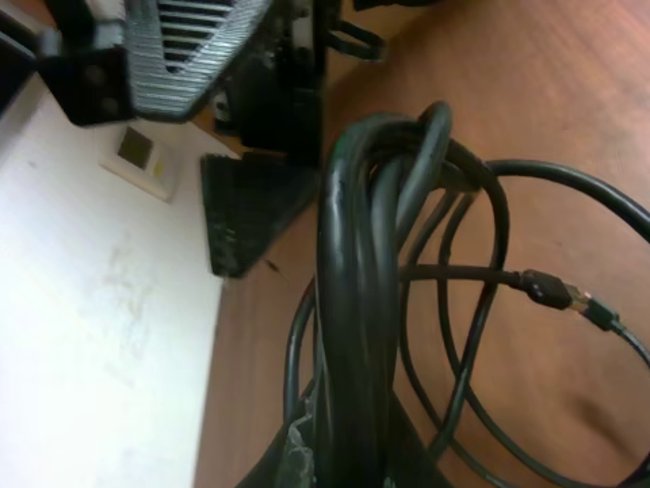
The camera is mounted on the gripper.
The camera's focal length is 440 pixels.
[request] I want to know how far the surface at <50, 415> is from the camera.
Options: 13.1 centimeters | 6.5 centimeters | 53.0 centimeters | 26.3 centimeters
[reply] 53.0 centimeters
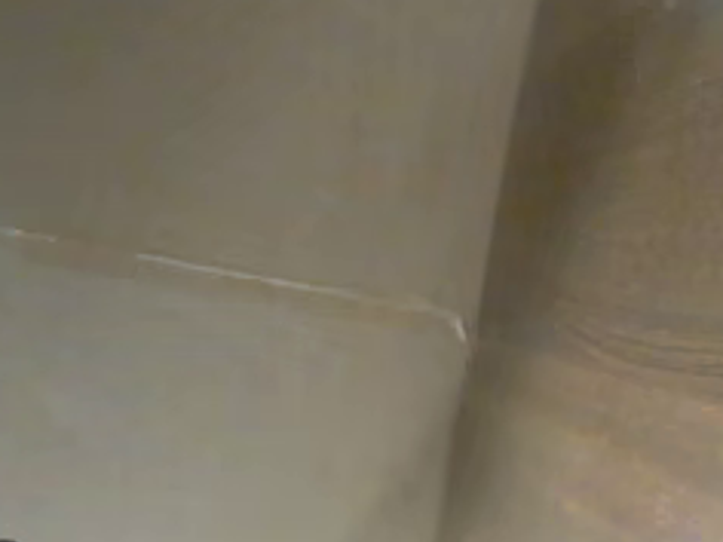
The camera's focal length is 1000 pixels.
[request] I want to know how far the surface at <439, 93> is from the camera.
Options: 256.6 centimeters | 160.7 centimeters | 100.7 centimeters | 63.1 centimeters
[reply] 100.7 centimeters
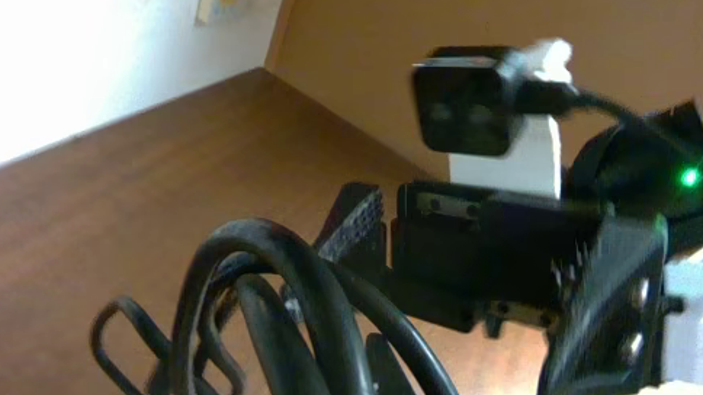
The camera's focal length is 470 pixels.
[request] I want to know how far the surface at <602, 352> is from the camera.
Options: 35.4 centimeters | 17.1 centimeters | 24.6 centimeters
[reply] 17.1 centimeters
